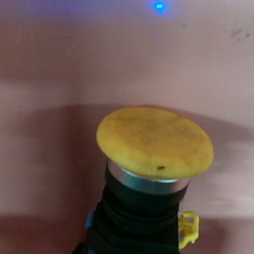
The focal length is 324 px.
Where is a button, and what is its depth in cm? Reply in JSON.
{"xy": [151, 166], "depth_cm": 10.0}
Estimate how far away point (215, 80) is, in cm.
11.4
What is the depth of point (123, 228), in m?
0.119
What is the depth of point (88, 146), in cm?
12.8
